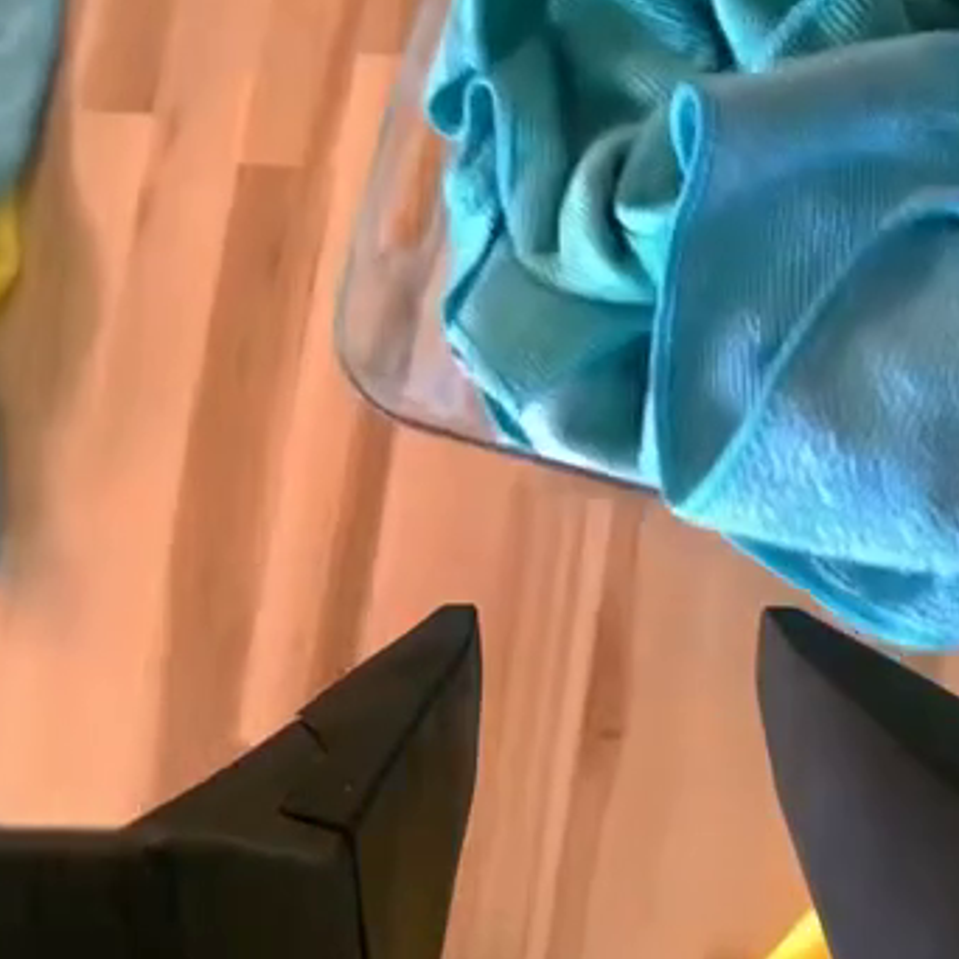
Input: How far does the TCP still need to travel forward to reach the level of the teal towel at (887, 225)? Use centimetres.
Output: Still 10.2 centimetres.
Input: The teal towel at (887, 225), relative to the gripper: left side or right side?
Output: Pretty sure it's right.
